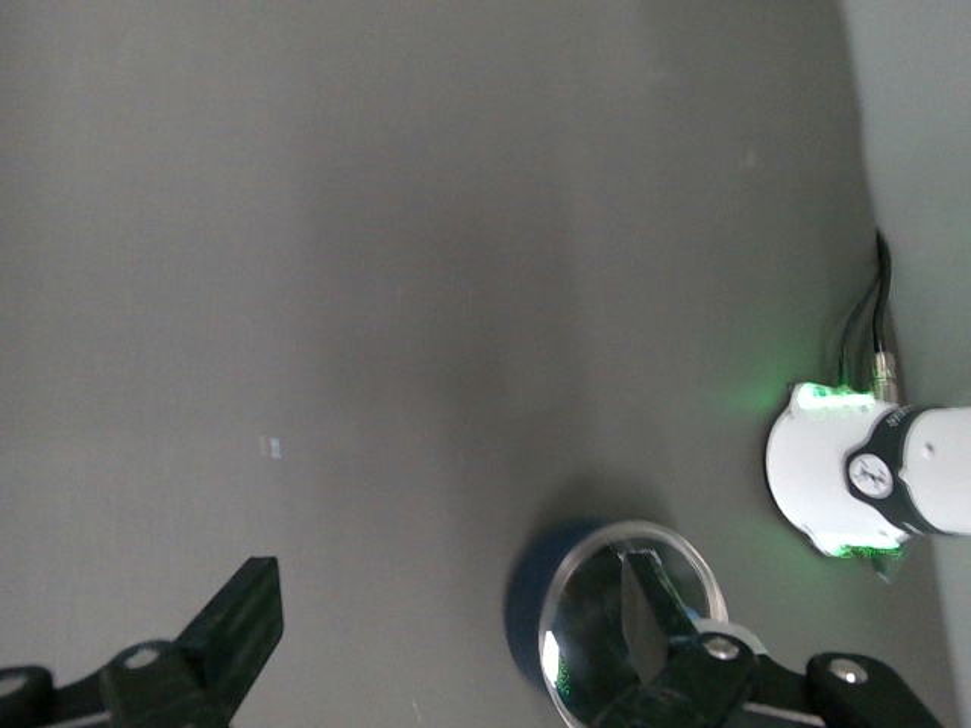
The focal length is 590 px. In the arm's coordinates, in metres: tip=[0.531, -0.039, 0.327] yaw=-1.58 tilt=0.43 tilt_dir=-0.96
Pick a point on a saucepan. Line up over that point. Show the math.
Saucepan: at (607, 608)
Going straight down, the gripper lands at: (335, 510)
Offset right in the picture ≈ 0.203 m
Offset up in the picture ≈ -0.079 m
Picture right, in the arm's axes = (cos(yaw), sin(yaw)) = (cos(-1.58), sin(-1.58)) = (-0.009, -1.000)
Picture up, in the arm's axes = (-sin(yaw), cos(yaw)) = (1.000, -0.009)
Move = offset right × picture right + offset up × picture up = 0.203 × (-0.009, -1.000) + (-0.079) × (1.000, -0.009) = (-0.081, -0.202) m
Goal = tip + move = (0.531, -0.039) + (-0.081, -0.202) = (0.450, -0.241) m
Distance to move = √((-0.081)² + (-0.202)²) = 0.218 m
Lined up to begin with (within 0.02 m)? 0.218 ≥ 0.02, so no
